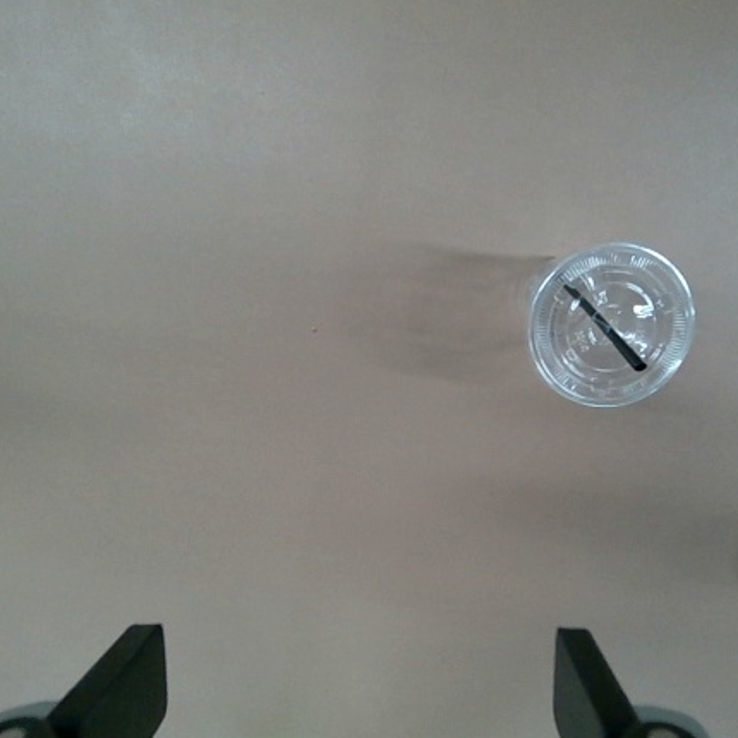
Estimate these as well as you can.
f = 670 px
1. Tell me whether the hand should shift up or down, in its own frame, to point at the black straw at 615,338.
Up
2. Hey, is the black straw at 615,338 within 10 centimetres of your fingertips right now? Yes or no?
No
